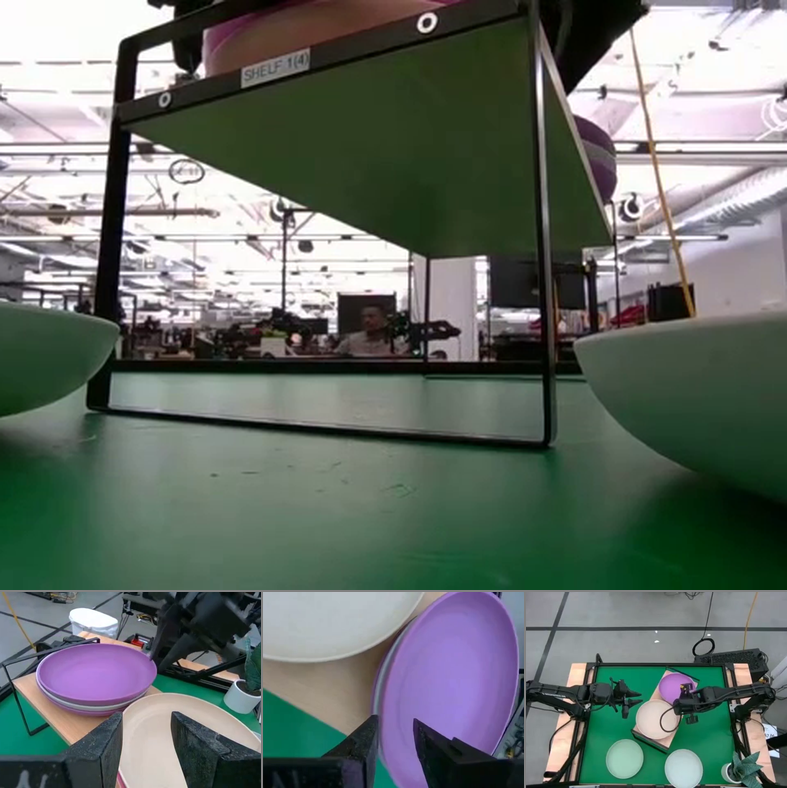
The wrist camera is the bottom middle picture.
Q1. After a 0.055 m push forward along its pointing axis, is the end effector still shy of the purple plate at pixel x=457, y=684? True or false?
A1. True

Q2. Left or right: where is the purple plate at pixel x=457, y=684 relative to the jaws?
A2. The answer is right.

